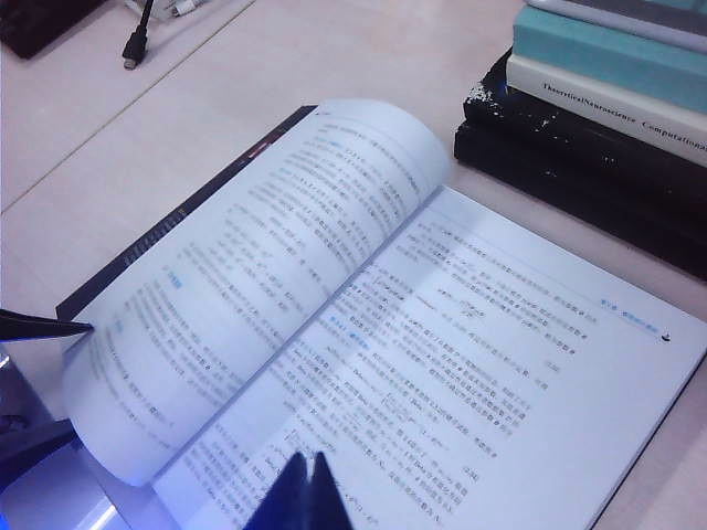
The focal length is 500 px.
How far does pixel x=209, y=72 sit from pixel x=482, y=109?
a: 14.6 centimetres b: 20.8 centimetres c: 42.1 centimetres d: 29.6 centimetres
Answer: d
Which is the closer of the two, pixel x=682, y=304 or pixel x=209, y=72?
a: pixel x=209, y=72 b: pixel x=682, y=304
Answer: b
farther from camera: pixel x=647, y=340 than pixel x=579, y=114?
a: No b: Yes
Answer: a
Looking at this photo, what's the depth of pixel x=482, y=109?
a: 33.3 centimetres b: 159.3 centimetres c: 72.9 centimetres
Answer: a
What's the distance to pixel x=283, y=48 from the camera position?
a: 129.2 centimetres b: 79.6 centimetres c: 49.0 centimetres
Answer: c
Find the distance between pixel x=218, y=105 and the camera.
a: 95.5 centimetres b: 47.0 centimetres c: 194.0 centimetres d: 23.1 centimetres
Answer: b
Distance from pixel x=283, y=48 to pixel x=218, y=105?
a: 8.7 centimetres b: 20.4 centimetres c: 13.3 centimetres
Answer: a
